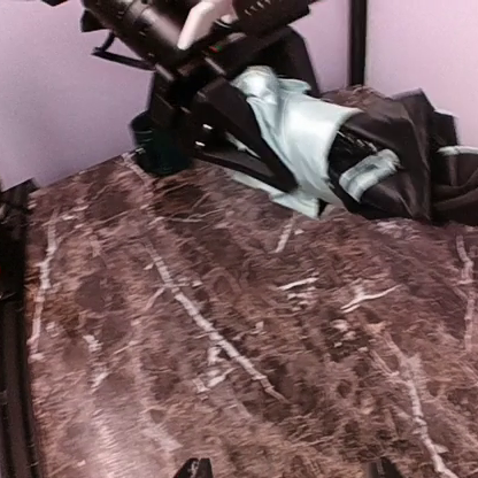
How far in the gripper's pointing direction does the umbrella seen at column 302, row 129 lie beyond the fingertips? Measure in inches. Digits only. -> 5.9
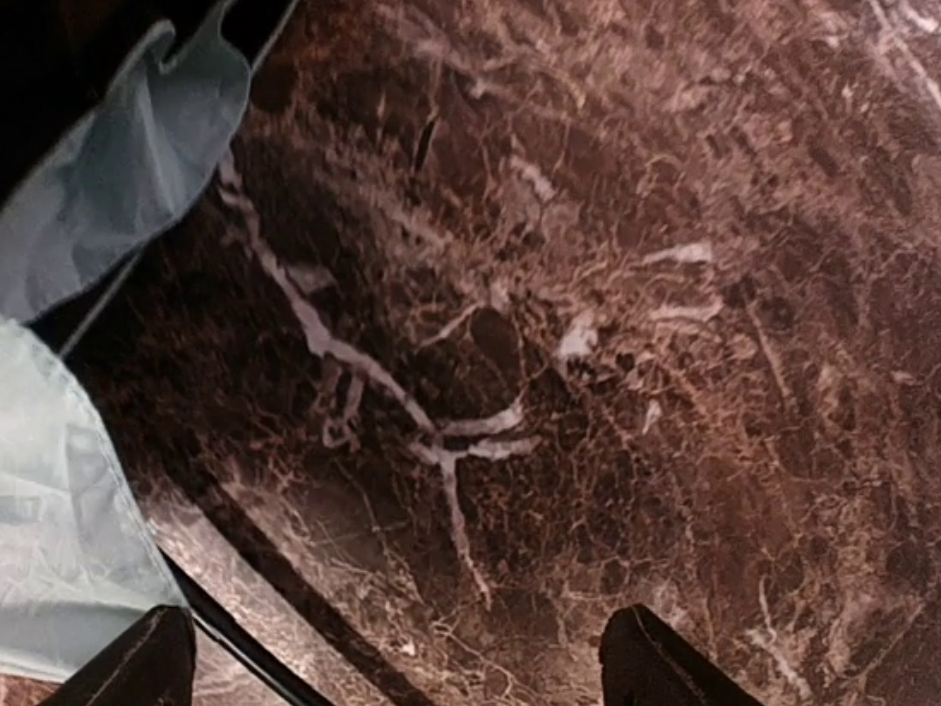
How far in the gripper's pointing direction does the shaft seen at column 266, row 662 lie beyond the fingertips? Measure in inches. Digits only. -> 1.5
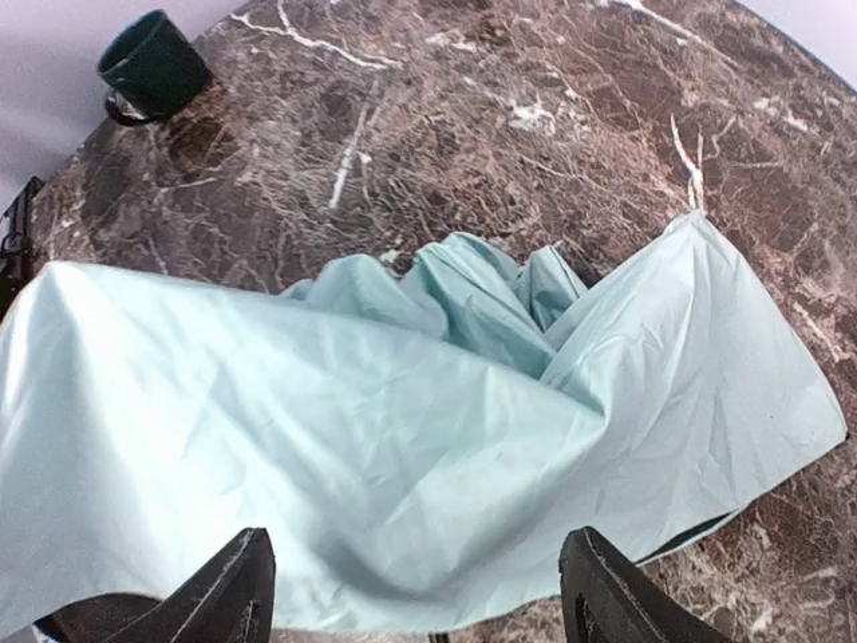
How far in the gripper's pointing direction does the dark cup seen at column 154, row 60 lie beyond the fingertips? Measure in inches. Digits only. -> 13.1
